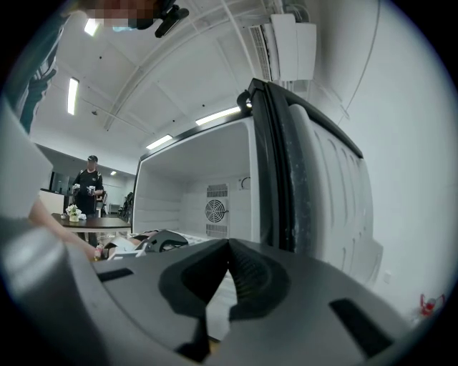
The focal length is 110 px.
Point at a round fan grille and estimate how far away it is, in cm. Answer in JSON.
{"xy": [215, 211], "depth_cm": 38.1}
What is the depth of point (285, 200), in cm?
7.8
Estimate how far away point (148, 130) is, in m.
2.887
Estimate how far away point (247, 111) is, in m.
0.156
